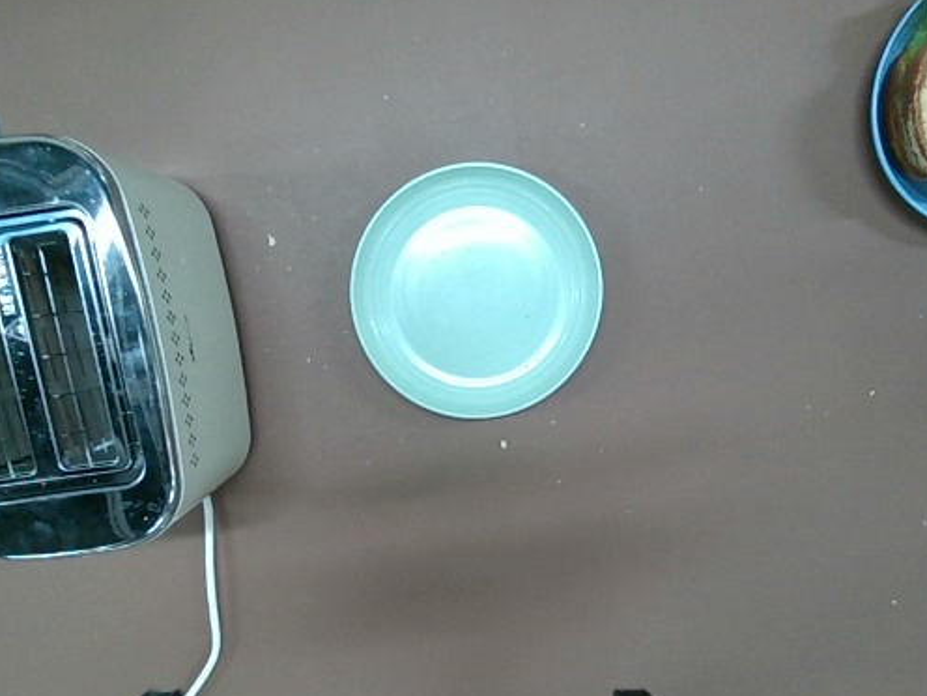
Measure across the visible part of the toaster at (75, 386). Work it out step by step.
Real size: about 24.2 cm
Edges: (20, 138), (111, 547)
Apparent size = sqrt((111 - 20)^2 + (547 - 138)^2) = 419 px
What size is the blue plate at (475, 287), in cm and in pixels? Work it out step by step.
Real size: about 19.9 cm
Edges: (475, 163), (475, 418)
Apparent size = 418 - 163 = 255 px
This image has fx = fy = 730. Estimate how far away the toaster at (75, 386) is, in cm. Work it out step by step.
Depth = focal length * real size / apparent size = 730 * 24.2 / 419 = 42.2 cm
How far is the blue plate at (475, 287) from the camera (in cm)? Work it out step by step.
Depth = focal length * real size / apparent size = 730 * 19.9 / 255 = 57.0 cm
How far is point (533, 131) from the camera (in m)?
0.572
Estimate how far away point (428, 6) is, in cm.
55.4
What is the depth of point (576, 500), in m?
0.629
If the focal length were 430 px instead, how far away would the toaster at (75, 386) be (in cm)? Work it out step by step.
Depth = focal length * real size / apparent size = 430 * 24.2 / 419 = 24.8 cm
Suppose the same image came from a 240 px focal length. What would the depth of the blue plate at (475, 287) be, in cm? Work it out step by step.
Depth = focal length * real size / apparent size = 240 * 19.9 / 255 = 18.7 cm
